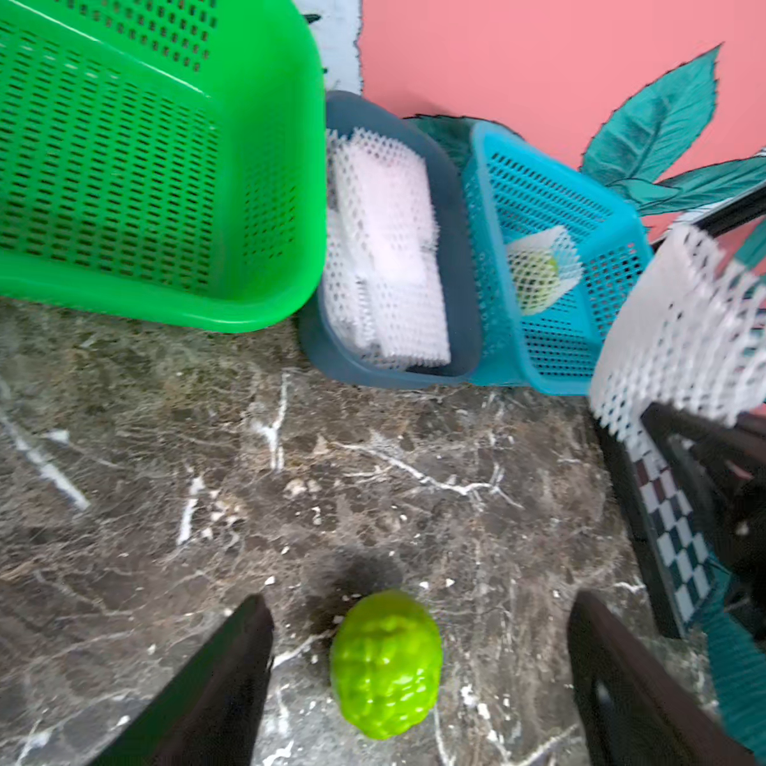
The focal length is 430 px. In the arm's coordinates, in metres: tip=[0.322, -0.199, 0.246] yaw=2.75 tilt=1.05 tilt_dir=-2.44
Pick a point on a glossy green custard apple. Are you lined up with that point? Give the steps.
Glossy green custard apple: pixel (387, 655)
Going straight down, the gripper lands at: (180, 590)
Error right in the picture ~ 0.106 m
Error up in the picture ~ -0.034 m
Picture right, in the arm's axes = (cos(yaw), sin(yaw)) = (cos(2.75), sin(2.75)) = (-0.924, 0.382)
Picture up, in the arm's axes = (-sin(yaw), cos(yaw)) = (-0.382, -0.924)
Move = error right * picture right + error up * picture up = 0.106 * (-0.924, 0.382) + (-0.034) * (-0.382, -0.924) = (-0.085, 0.072) m
Goal = tip + move = (0.322, -0.199) + (-0.085, 0.072) = (0.237, -0.127) m
Distance to move = sqrt((-0.085)**2 + 0.072**2) = 0.111 m
Lined up (within 0.02 m)? 0.111 >= 0.02, so no
